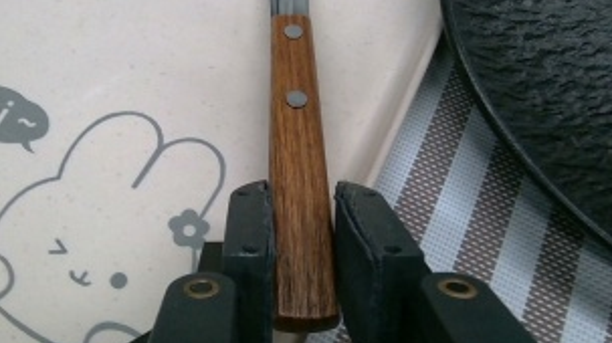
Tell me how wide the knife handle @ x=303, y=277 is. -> 0.013m
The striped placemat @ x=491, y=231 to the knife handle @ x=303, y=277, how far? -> 0.077m
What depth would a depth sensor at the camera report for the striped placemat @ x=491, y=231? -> 0.134m
